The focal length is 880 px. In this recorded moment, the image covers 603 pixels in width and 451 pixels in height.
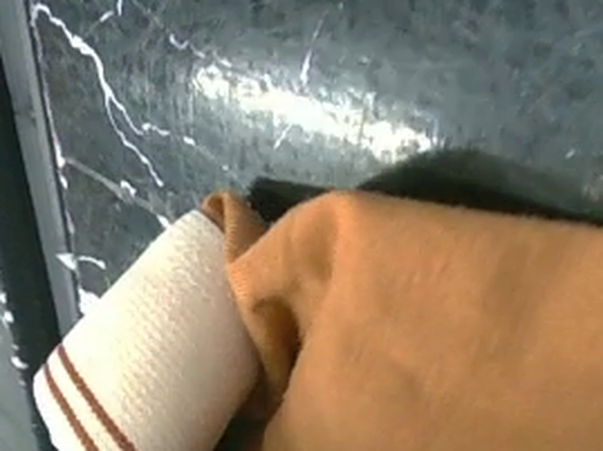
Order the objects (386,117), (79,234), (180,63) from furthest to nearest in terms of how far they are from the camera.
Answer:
(79,234) > (180,63) > (386,117)

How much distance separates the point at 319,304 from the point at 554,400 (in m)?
0.03

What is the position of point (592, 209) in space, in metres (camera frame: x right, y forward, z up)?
(0.027, 0.087, 0.001)

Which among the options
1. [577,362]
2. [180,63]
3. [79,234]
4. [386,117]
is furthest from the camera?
[79,234]

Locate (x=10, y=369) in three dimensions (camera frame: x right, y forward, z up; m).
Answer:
(-0.083, 0.241, -0.041)

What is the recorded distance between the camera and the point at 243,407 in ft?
0.38

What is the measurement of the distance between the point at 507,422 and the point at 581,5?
0.04 meters

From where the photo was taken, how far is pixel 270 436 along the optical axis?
0.10 m

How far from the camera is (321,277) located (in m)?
0.10

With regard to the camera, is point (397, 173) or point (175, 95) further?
point (175, 95)

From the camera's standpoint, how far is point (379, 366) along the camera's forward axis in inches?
3.59

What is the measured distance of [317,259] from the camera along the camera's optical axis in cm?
10.3

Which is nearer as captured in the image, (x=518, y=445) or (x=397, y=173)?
(x=518, y=445)

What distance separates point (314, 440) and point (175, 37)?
0.06m

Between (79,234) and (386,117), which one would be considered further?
(79,234)

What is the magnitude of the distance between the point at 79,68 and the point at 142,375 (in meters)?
0.07

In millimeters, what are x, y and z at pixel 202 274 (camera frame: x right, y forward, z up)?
(-13, 114, -6)

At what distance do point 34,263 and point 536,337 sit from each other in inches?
6.66

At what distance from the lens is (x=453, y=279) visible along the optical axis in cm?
8.8

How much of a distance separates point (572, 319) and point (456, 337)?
0.01 metres

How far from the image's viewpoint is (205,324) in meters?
0.11

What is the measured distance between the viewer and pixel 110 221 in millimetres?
162

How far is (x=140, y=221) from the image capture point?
0.15 meters
